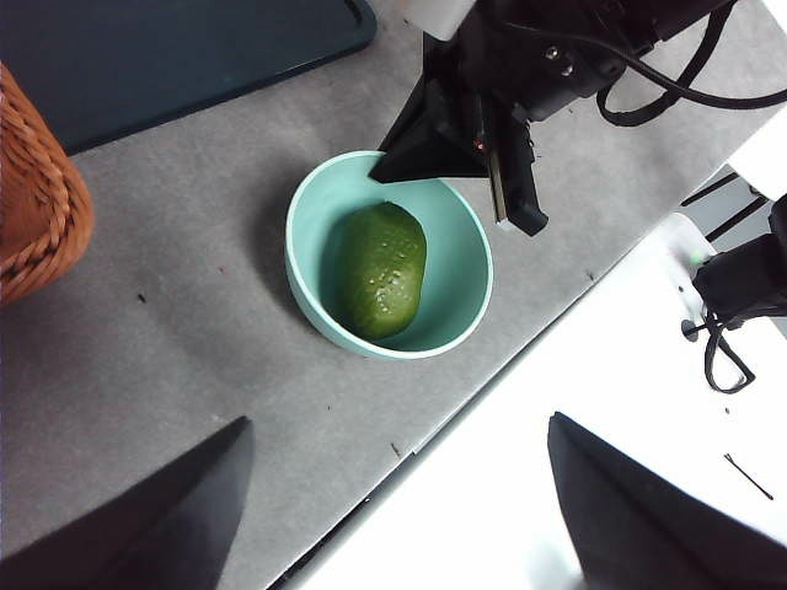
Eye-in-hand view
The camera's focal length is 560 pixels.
Q: Can you tell me the distance from the gripper's fingers to the avocado?
A: roughly 184 mm
Q: lateral offset of the bowl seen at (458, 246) from the end effector's fingertips.
A: For the bowl: 33 mm to the right.
Q: What distance separates the bowl from the camera?
A: Looks like 341 mm.
